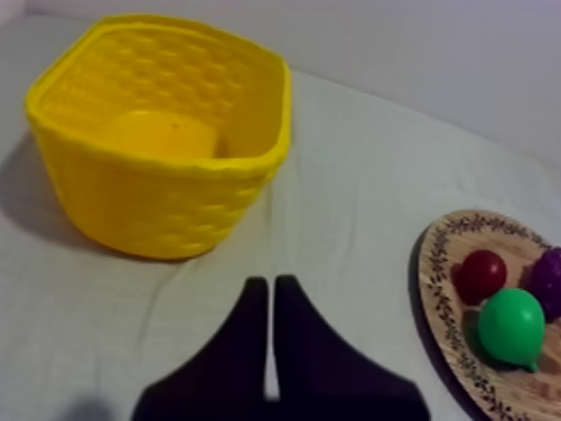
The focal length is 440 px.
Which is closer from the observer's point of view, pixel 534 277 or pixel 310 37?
pixel 534 277

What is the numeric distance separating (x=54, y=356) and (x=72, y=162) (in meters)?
0.130

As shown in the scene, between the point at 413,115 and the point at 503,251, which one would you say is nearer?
the point at 503,251

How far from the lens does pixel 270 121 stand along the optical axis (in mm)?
352

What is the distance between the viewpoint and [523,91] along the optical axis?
2.100 ft

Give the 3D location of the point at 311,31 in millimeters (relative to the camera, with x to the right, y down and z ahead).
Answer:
(48, -264, 603)

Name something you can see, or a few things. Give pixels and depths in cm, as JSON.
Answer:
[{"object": "basket", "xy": [164, 136], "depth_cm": 42.5}, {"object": "board", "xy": [438, 279], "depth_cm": 40.6}]

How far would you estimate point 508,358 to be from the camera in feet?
1.108

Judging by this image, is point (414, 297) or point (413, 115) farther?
point (413, 115)

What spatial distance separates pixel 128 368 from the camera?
263 mm

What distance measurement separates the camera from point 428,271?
0.407 m

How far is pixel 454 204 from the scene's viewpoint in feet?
1.714

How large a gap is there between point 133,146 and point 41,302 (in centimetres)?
18.6

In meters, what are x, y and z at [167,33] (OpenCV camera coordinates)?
(-0.111, -0.177, 0.396)

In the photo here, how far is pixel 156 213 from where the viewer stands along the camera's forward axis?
277 millimetres

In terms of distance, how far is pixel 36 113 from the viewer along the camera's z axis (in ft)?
0.805

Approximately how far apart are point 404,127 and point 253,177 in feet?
1.357

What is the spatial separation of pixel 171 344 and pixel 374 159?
0.351 m
